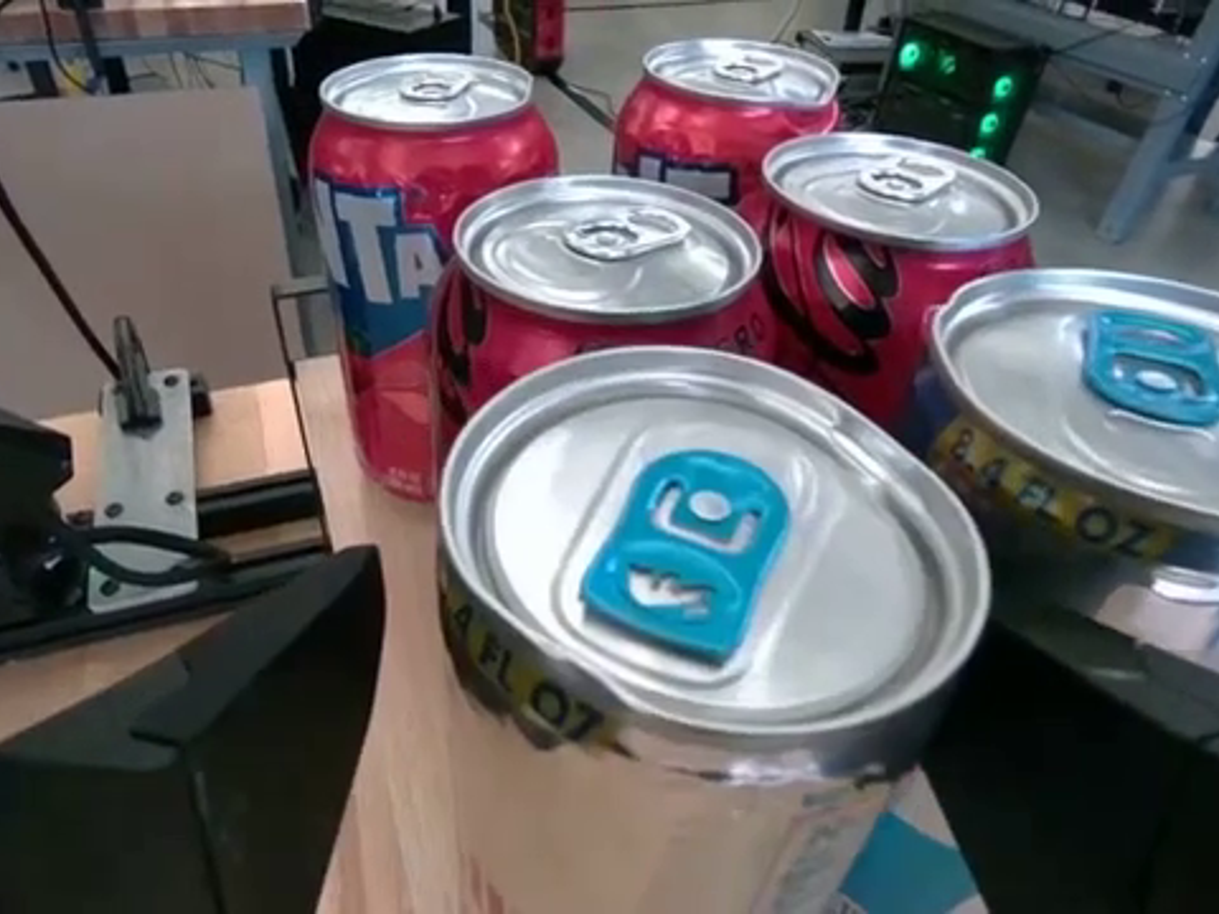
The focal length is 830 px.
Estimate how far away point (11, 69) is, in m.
1.383
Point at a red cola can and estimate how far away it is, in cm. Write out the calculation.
Location: (608, 262)
Opposite edges: (434, 336), (754, 237)
Size in the image = sqrt((754 - 434)**2 + (336 - 237)**2) = 335 px
Physical size ~ 5.8 cm
Distance = focal length * physical size / size in the image = 830 * 5.8 / 335 = 14.4 cm
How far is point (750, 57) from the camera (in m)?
0.238
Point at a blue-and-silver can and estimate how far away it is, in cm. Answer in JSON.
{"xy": [1139, 430], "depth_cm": 9.2}
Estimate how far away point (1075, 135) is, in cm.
318.6
